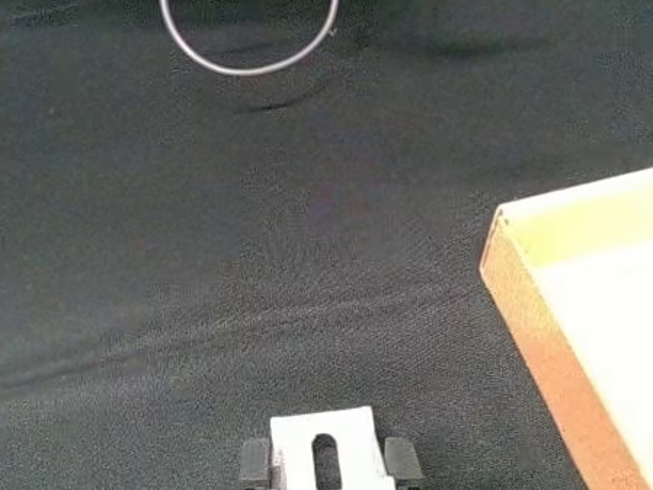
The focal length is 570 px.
Prompt: Which is more close to camera, the surface at <439, 115> or the surface at <169, 335>? Use a full sentence.
Response: From the camera's viewpoint, the closer of the surface at <439, 115> and the surface at <169, 335> is the surface at <169, 335>.

Prompt: depth check: the surface at <130, 64> vs the surface at <66, 364>, which is farther
Use a full sentence.
Response: Depth comparison of the surface at <130, 64> and the surface at <66, 364>: the farther is the surface at <130, 64>.

Prompt: What distance is the surface at <195, 178> from the camera at? Use a full sentence.
Response: Seen from the camera, the surface at <195, 178> lies at a depth of 276mm.

Prompt: Say which is nearer to the lens: the surface at <181, 7> or the surface at <559, 260>. Use a full sentence.
Response: Of the surface at <181, 7> and the surface at <559, 260>, the lower depth value goes to the surface at <559, 260>.

Prompt: How far is it from the surface at <559, 260> over to the surface at <181, 7>? Tell me briefly.
Response: Straight-line distance, the surface at <559, 260> to the surface at <181, 7>: 273mm.

Prompt: Based on this photo, what's the distance between the surface at <195, 178> and the surface at <130, 64>? Use a full sentence.
Response: The direct distance between the surface at <195, 178> and the surface at <130, 64> works out to 104mm.

